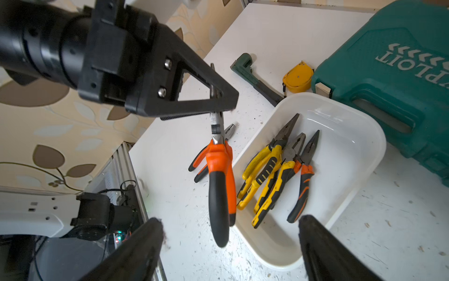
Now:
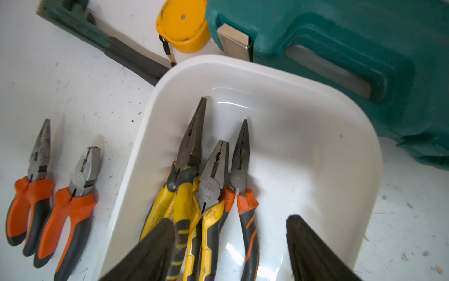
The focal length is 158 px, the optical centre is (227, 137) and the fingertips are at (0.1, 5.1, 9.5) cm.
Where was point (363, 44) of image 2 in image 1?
[396, 101]
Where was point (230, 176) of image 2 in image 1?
[301, 155]
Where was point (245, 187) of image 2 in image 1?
[308, 163]
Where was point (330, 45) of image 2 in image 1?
[379, 100]
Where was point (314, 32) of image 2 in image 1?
[370, 93]
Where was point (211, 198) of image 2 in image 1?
[289, 157]
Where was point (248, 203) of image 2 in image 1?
[308, 169]
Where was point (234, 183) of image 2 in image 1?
[302, 158]
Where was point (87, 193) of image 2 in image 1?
[223, 143]
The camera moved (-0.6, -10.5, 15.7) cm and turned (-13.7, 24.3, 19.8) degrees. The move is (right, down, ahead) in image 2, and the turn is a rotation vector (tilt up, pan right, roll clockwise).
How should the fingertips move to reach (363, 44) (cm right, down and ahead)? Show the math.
Match in image 1: (396, 101)
Lens distortion: small
With the camera's turn undone = (396, 101) rotated by (13.7, -24.3, -19.8) degrees = (281, 37)
Shift in x = 281 - 363 = -82 px
Pixels from centre = 281 - 227 = 54 px
Depth = (focal length * move right - pixels from centre * move ahead) / shift = (158 * (-0.6) - 54 * 15.7) / (-82) = (-94.8 - 847.8) / (-82) = -942.6 / (-82) = 11.5 cm
Right of the camera ~ 10.0 cm
Down from the camera ~ -6.4 cm
From the fingertips = (right, down, depth) - fingertips = (10.0, -6.4, 11.5) - (0.1, 5.1, 9.5) = (9.9, -11.5, 2.0) cm
Would the fingertips close on that exact spot? no
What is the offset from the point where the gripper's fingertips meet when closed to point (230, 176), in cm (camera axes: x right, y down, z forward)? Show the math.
Match in image 1: (301, 155)
Lens distortion: small
With the camera's turn undone = (301, 155) rotated by (13.7, -24.3, -19.8) degrees = (226, 104)
Shift in y = 104 - 176 = -72 px
Pixels from centre = 104 - 137 = -33 px
Depth = (focal length * move down - pixels from centre * move ahead) / shift = (158 * (-10.5) - (-33) * 15.7) / (-72) = (-1659 - (-518.1)) / (-72) = -1140.9 / (-72) = 15.8 cm
Right of the camera ~ 0.3 cm
Down from the camera ~ 3.6 cm
From the fingertips = (right, down, depth) - fingertips = (0.3, 3.6, 15.8) - (0.1, 5.1, 9.5) = (0.2, -1.5, 6.3) cm
Would the fingertips close on that exact spot? no
